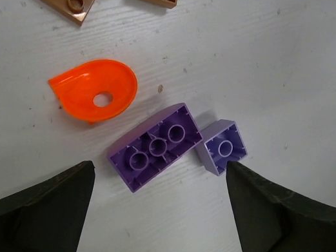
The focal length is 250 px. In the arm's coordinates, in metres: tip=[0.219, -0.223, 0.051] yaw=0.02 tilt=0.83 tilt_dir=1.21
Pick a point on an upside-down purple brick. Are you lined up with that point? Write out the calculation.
Upside-down purple brick: at (156, 147)
Spot straight below the gripper: (146, 159)
Gap right in the picture ≈ 0.008 m
Gap up in the picture ≈ 0.007 m
Picture right, in the arm's axes = (cos(yaw), sin(yaw)) = (cos(0.02), sin(0.02)) = (1.000, 0.020)
Picture up, in the arm's axes = (-sin(yaw), cos(yaw)) = (-0.020, 1.000)
Move = gap right × picture right + gap up × picture up = 0.008 × (1.000, 0.020) + 0.007 × (-0.020, 1.000) = (0.008, 0.007) m
Target = tip + move = (0.219, -0.223) + (0.008, 0.007) = (0.227, -0.216) m
Distance to move = √(0.008² + 0.007²) = 0.011 m
Lined up (within 0.02 m)? 0.011 < 0.02, so yes
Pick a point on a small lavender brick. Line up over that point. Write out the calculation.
Small lavender brick: at (224, 147)
Spot straight below the gripper: (146, 159)
Gap right in the picture ≈ 0.064 m
Gap up in the picture ≈ 0.004 m
Picture right, in the arm's axes = (cos(yaw), sin(yaw)) = (cos(0.02), sin(0.02)) = (1.000, 0.020)
Picture up, in the arm's axes = (-sin(yaw), cos(yaw)) = (-0.020, 1.000)
Move = gap right × picture right + gap up × picture up = 0.064 × (1.000, 0.020) + 0.004 × (-0.020, 1.000) = (0.064, 0.005) m
Target = tip + move = (0.219, -0.223) + (0.064, 0.005) = (0.283, -0.218) m
Distance to move = √(0.064² + 0.005²) = 0.064 m
Lined up to begin with (within 0.02 m)? 0.064 ≥ 0.02, so no
